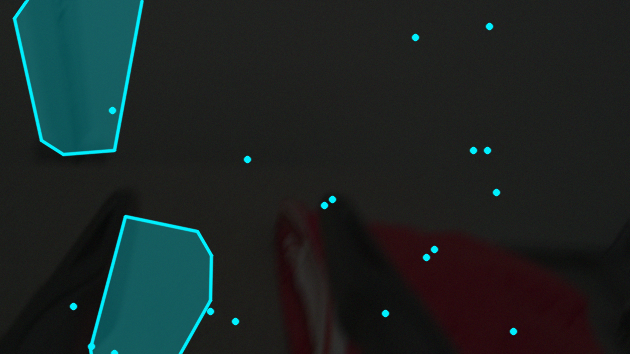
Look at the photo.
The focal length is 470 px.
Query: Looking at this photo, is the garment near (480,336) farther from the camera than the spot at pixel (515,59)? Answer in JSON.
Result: {"value": false}
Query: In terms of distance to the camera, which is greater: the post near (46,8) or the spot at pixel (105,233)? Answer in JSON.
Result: {"value": "post near (46,8)"}
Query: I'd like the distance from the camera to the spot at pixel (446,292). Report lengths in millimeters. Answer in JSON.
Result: {"value_mm": 303}
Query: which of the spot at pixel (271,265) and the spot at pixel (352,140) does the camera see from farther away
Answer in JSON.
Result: {"value": "spot at pixel (352,140)"}
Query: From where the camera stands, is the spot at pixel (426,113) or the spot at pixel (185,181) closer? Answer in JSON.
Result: {"value": "spot at pixel (185,181)"}
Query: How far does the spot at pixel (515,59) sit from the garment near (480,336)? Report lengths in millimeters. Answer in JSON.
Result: {"value_mm": 541}
